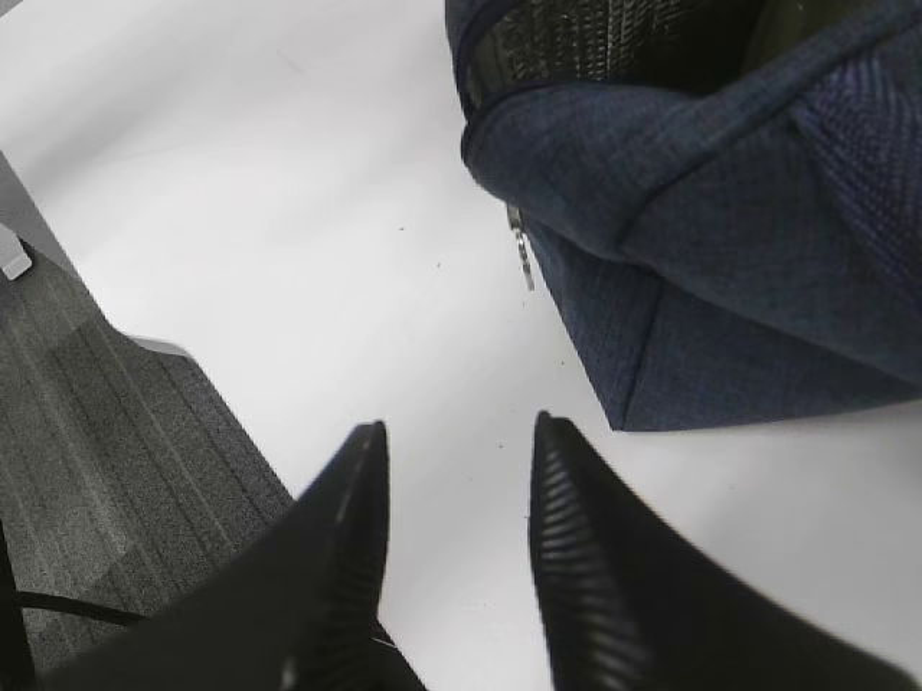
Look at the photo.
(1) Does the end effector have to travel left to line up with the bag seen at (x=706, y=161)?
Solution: no
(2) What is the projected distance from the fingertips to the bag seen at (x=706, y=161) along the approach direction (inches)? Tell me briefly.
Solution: Roughly 1.5 inches.
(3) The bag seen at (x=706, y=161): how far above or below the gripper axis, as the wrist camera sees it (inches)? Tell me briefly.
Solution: 1.7 inches up.
